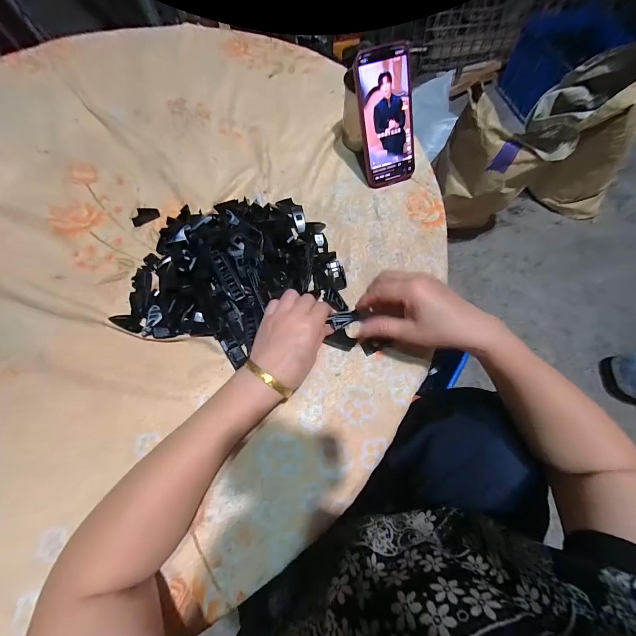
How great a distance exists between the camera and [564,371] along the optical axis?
1.106 metres

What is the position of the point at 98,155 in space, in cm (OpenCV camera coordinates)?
(-39.4, -29.2, 49.0)

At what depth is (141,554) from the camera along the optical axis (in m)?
0.213

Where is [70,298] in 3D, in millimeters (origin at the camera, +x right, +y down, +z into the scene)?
(-343, -27, 380)

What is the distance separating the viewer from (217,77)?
0.581m

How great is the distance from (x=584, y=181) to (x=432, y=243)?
1.234 m

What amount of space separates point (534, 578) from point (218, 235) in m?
0.475

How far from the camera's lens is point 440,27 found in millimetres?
1558

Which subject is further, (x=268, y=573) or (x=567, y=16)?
(x=567, y=16)

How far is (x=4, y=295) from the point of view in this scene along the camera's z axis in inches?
14.66

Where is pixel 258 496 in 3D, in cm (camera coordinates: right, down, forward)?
(-6.0, 18.1, 27.9)

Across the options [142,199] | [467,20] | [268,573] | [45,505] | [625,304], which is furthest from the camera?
[467,20]

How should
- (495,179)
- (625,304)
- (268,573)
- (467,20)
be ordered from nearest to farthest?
(268,573) → (495,179) → (625,304) → (467,20)

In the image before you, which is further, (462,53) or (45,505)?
(462,53)

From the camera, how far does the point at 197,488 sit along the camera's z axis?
245 millimetres

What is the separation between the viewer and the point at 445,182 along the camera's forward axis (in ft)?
3.325

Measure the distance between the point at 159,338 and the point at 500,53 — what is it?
219.3 centimetres

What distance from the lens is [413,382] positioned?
321 mm

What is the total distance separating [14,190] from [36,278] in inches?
8.16

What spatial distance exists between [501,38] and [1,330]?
7.848ft

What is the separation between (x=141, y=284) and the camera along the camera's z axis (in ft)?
1.231

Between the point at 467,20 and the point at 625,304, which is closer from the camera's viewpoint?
the point at 625,304

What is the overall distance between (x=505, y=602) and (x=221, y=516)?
9.82 inches
